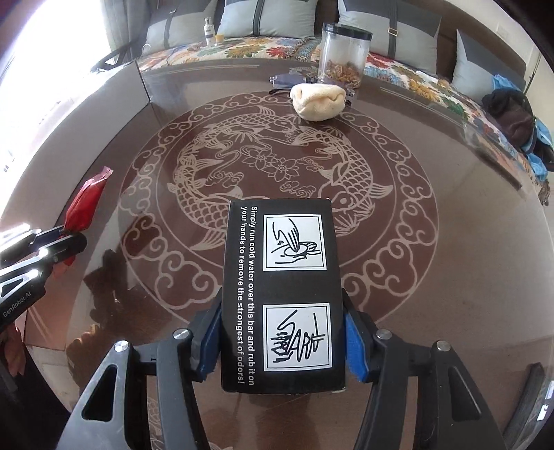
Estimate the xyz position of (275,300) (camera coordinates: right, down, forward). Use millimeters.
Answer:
(-3, 30, 97)

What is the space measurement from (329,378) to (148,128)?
36.6 centimetres

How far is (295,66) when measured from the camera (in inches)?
13.60

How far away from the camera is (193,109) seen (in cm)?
26.3

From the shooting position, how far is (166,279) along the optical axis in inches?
6.10

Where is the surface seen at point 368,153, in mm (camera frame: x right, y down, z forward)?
(102, -97, 218)

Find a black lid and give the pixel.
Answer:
(348, 31)

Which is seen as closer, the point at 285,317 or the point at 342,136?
the point at 285,317

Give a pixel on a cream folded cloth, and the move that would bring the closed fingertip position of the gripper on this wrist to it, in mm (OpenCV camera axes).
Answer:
(318, 102), offset (41, -187, 72)

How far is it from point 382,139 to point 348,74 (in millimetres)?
179

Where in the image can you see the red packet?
[85,204]

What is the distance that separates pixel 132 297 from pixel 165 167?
147 mm

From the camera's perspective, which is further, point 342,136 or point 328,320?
point 342,136

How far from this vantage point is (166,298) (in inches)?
5.85

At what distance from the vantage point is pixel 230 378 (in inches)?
3.20

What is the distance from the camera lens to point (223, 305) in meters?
0.097

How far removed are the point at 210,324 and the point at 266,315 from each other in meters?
0.026

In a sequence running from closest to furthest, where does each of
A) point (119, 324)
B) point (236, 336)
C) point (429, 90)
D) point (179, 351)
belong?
point (179, 351), point (236, 336), point (119, 324), point (429, 90)

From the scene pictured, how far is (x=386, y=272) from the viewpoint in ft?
0.520

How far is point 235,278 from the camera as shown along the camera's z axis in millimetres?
102

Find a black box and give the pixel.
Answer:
(280, 287)
